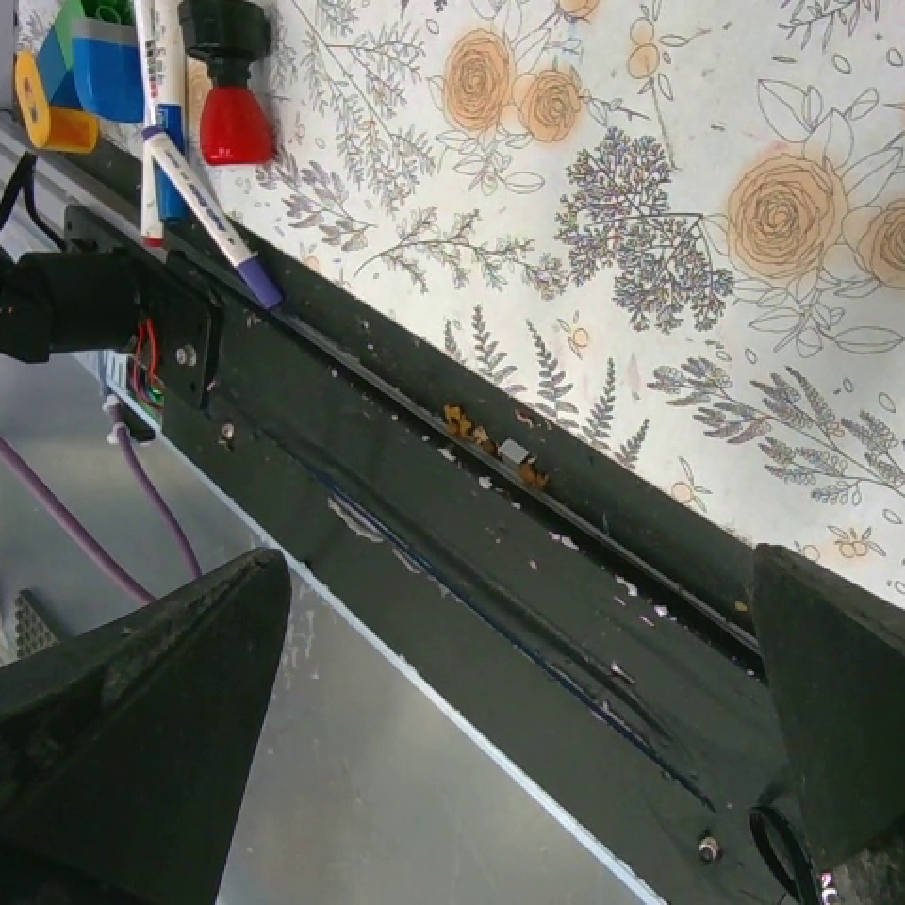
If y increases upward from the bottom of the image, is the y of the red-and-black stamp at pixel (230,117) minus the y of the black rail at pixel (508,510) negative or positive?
positive
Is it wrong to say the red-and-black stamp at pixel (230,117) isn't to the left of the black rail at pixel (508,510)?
yes
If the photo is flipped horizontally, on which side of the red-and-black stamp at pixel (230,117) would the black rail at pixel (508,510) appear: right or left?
left
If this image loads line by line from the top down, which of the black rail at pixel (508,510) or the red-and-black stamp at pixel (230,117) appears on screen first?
the red-and-black stamp
